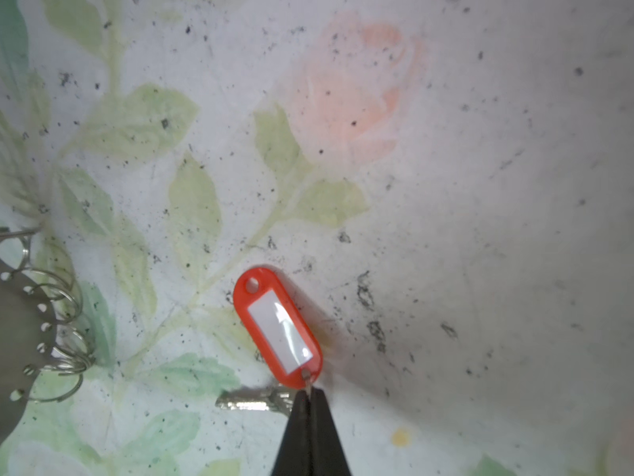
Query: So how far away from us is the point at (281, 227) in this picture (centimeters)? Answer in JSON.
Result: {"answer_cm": 10.7}
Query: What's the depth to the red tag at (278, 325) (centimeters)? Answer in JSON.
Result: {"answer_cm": 10.7}
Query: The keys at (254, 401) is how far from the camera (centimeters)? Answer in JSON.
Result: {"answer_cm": 11.9}
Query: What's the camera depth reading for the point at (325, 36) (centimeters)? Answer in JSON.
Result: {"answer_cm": 9.6}
